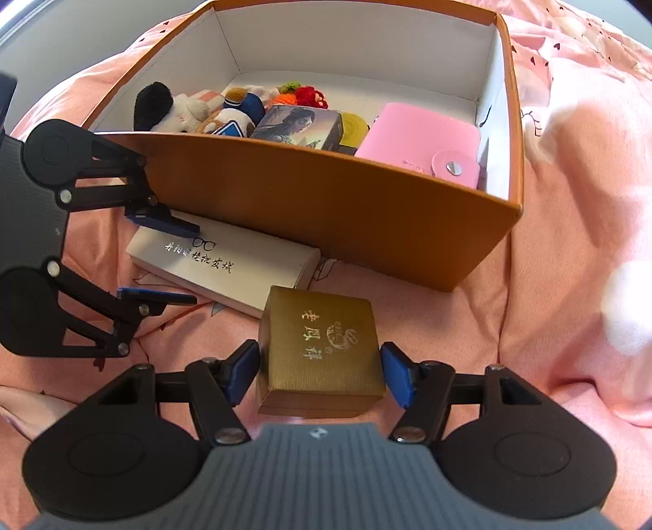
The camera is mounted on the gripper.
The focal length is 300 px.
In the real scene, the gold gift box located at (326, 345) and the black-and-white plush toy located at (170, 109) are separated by 21cm, point to point.
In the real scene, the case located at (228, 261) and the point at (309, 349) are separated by 9cm, point to point.
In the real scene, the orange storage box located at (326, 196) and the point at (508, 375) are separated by 10cm, point to point.
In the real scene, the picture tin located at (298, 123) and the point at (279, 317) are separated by 13cm, point to point.
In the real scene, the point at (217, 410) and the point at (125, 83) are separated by 25cm, point to point.
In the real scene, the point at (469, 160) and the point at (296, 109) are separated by 12cm, point to point.
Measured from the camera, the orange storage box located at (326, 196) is 13cm away.
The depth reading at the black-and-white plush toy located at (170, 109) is 18cm.
